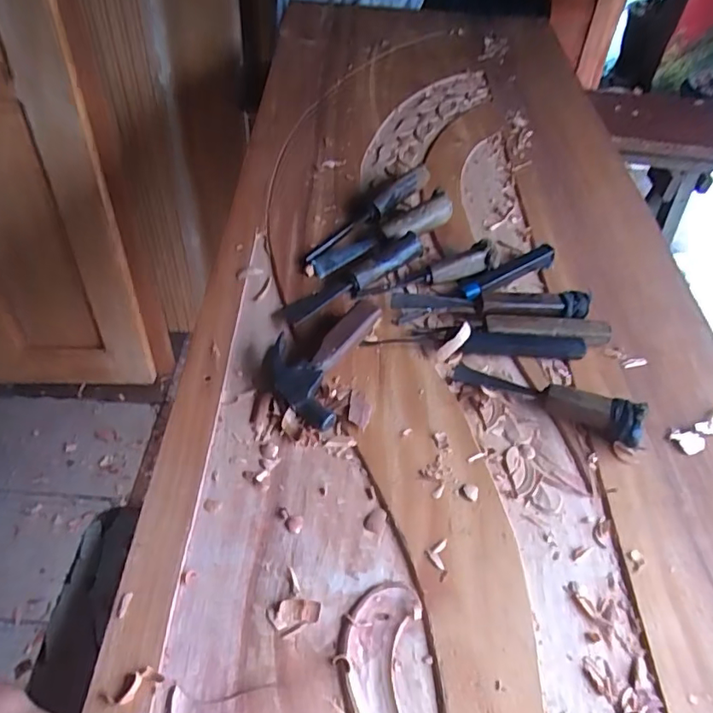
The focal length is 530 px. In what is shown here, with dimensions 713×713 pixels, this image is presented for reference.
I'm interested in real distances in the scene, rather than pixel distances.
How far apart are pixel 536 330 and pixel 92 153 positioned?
105.1 centimetres

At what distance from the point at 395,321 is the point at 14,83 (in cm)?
93.9

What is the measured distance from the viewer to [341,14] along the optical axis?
3.353ft

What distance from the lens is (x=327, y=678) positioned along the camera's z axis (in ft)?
1.240

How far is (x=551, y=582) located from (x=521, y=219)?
0.485m

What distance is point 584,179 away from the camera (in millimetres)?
766

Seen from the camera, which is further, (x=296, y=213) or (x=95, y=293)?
(x=95, y=293)

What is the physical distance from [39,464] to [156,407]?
1.059 feet

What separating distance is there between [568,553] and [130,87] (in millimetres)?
1213

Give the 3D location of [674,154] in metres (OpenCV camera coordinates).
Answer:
(0.582, -0.369, 0.979)

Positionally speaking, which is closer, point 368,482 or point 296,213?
point 368,482

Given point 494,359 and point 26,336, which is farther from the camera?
point 26,336

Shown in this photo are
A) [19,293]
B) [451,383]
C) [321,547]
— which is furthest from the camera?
[19,293]

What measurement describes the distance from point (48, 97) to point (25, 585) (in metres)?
1.072

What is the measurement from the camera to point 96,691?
14.19 inches

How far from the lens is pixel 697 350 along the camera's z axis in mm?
591

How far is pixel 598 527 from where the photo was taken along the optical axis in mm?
461

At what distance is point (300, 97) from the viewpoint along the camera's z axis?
2.773 ft

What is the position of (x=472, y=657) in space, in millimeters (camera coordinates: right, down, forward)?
(86, 223, 391)

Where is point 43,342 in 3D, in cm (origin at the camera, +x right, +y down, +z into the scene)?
(-85.7, -3.8, 144.3)

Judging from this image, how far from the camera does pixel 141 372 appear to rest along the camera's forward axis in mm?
1513

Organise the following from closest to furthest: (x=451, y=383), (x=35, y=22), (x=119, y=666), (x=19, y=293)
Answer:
(x=119, y=666), (x=451, y=383), (x=35, y=22), (x=19, y=293)

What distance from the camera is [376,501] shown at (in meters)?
0.466
